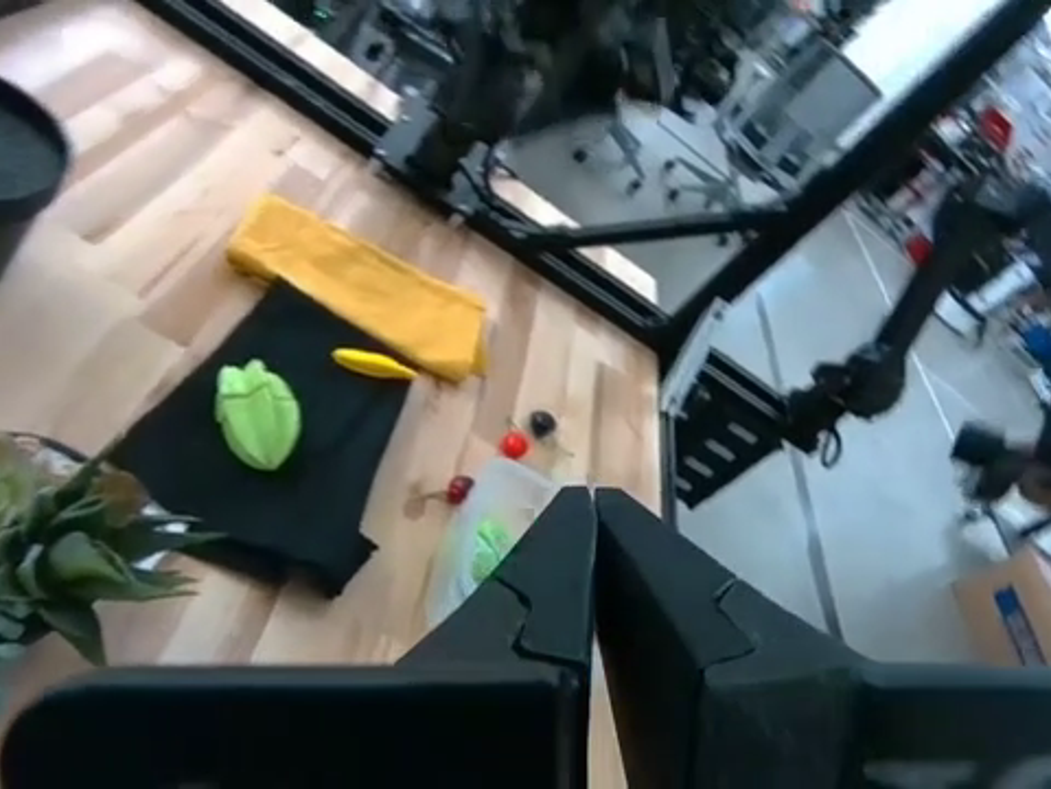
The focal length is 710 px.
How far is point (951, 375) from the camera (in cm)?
503.7
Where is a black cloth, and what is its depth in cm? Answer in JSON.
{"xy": [287, 511], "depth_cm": 46.1}
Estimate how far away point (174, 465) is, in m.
0.44
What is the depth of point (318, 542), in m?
0.46
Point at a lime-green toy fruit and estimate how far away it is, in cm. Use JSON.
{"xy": [255, 404], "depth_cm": 46.4}
